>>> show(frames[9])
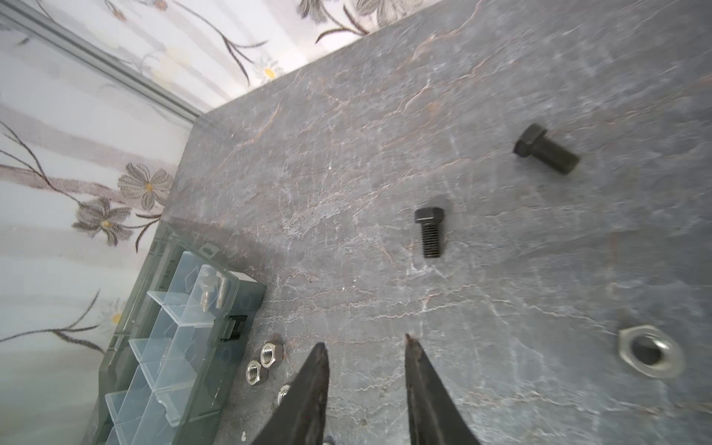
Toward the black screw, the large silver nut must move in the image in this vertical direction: up.
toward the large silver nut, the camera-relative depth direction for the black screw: closer
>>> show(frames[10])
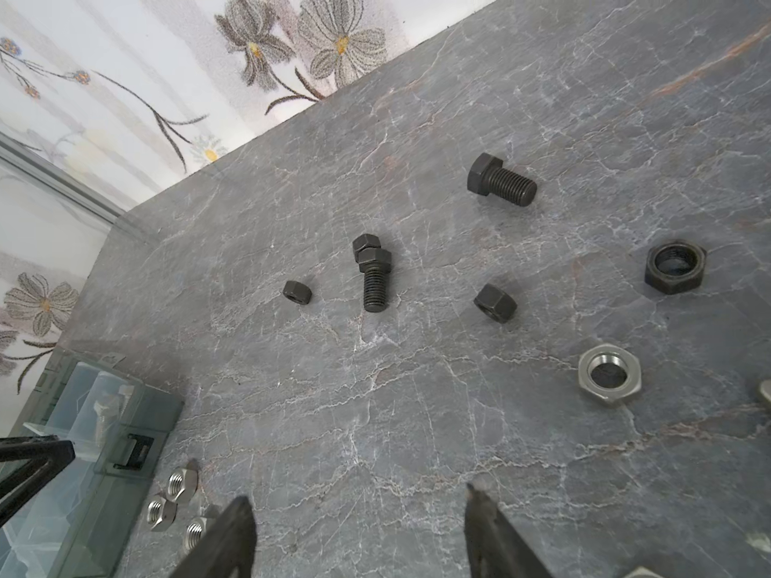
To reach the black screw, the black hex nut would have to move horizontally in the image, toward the right.
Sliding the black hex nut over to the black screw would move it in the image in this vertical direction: up.
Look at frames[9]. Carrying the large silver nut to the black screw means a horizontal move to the left in the frame.
